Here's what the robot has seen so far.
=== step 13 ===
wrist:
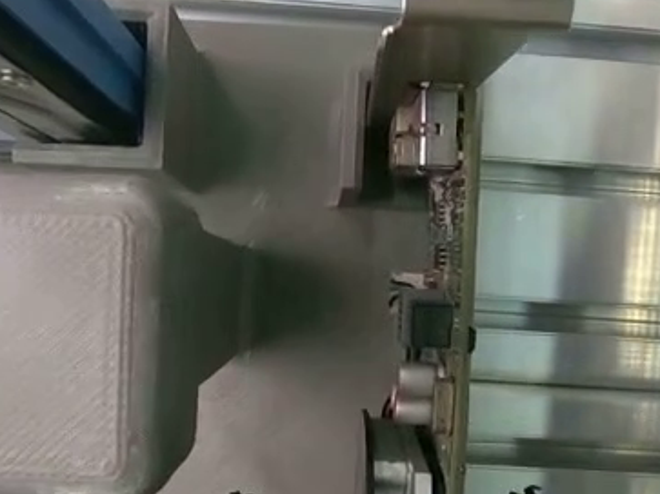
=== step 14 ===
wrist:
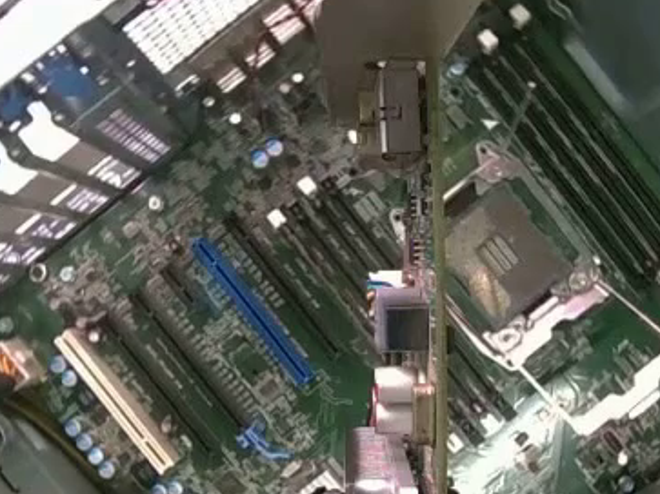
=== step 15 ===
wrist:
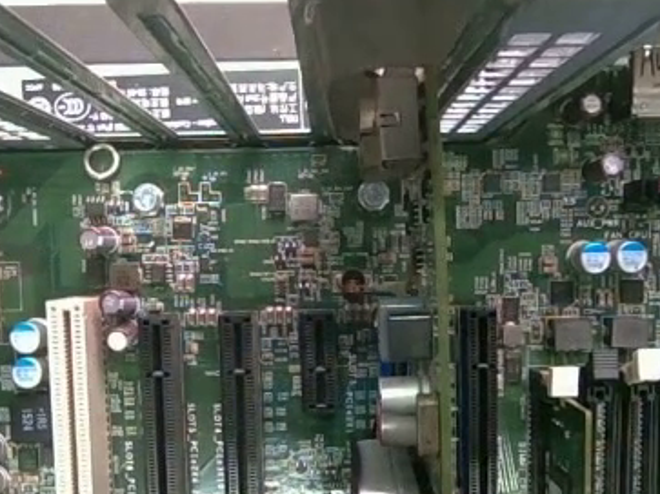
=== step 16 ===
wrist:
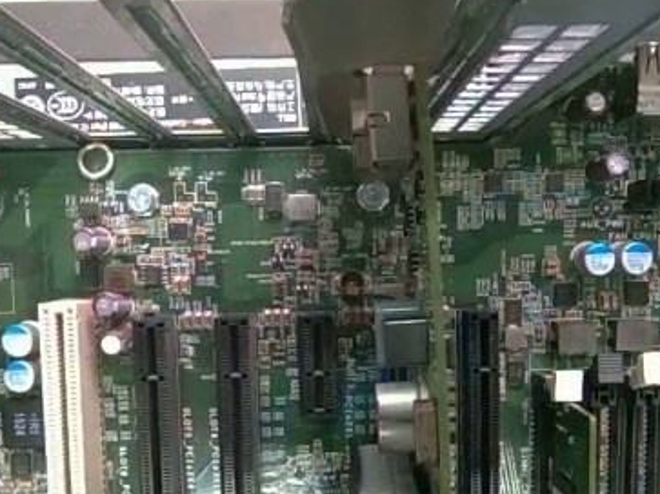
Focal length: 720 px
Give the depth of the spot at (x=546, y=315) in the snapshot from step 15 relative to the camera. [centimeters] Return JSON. {"value_cm": 18.7}
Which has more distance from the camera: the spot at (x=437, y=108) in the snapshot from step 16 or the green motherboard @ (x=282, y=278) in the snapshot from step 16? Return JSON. {"value": "green motherboard @ (x=282, y=278) in the snapshot from step 16"}
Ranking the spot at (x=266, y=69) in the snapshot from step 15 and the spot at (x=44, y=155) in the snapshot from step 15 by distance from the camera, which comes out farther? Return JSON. {"value": "spot at (x=44, y=155) in the snapshot from step 15"}
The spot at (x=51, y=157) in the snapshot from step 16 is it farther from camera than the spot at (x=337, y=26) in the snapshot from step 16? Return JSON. {"value": true}
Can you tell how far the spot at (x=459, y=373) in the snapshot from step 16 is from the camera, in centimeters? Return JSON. {"value_cm": 17.9}
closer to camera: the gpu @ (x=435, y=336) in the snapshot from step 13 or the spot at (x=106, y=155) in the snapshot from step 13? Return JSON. {"value": "gpu @ (x=435, y=336) in the snapshot from step 13"}
